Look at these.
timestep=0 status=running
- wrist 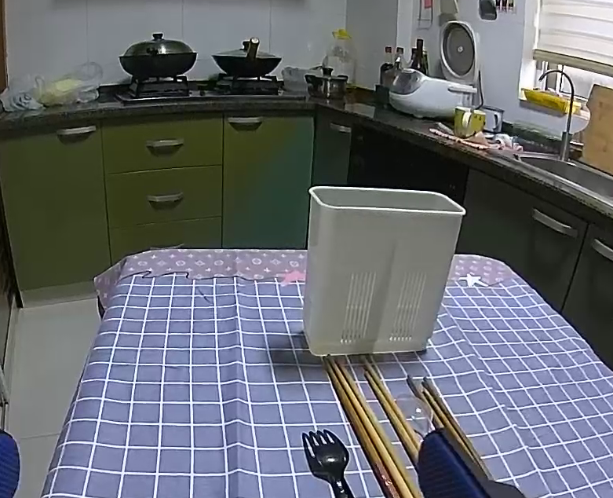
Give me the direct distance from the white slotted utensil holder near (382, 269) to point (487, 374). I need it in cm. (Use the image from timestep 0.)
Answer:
17.0
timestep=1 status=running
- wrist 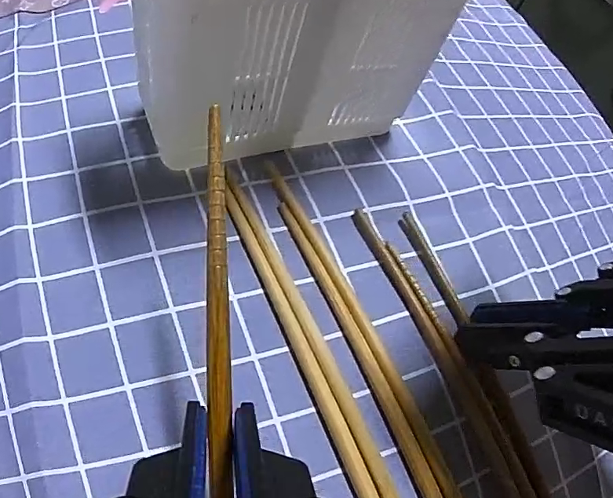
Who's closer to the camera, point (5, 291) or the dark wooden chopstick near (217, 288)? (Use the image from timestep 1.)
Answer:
dark wooden chopstick near (217, 288)
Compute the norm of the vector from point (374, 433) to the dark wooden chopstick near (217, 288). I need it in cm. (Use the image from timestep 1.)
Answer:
10.5
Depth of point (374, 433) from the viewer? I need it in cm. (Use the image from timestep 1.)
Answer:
19.3
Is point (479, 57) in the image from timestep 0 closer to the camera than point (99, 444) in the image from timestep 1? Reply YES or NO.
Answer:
NO
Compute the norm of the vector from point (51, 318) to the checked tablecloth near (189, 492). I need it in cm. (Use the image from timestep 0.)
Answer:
170.5
